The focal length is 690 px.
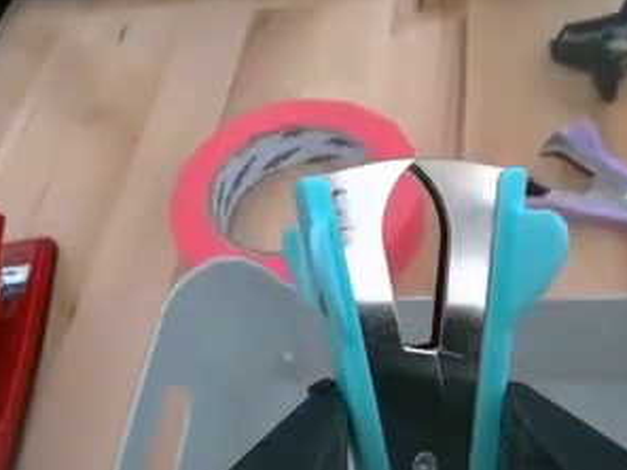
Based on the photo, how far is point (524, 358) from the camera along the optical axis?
0.249 metres

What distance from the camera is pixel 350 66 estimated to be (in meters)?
0.407

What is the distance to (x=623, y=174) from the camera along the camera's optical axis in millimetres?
299

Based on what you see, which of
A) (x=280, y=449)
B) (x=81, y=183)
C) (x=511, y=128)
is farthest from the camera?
(x=81, y=183)

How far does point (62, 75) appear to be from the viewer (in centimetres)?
46.2

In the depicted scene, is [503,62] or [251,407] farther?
[503,62]

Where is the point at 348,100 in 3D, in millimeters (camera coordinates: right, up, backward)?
(20, 74, -389)

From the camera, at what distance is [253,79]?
419mm

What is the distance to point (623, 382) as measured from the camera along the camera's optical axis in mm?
248

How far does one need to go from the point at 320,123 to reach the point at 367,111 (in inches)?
0.94

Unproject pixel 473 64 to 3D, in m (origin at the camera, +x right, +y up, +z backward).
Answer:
(0.090, 0.094, -0.385)

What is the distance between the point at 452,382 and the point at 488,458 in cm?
1.3

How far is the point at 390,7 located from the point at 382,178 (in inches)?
14.16

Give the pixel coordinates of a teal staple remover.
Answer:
(418, 314)

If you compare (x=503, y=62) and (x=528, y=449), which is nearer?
(x=528, y=449)

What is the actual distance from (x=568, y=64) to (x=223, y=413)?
0.850 feet

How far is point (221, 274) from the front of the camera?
0.232 meters

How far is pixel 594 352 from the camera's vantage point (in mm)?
238
